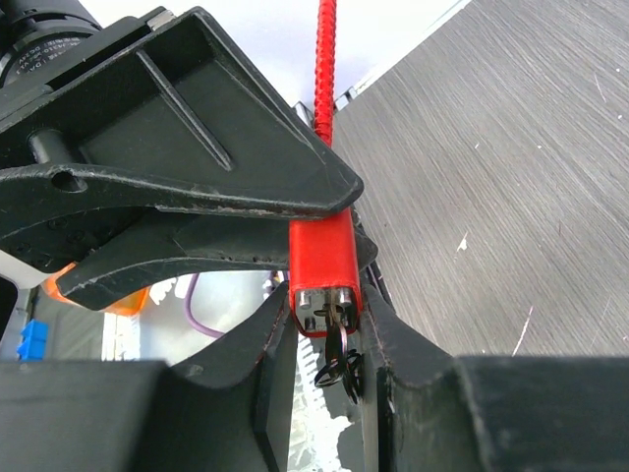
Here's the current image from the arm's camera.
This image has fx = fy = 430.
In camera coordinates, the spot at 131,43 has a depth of 0.140 metres.
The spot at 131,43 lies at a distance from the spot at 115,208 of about 0.059 metres.
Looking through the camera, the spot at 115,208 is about 0.163 metres away.
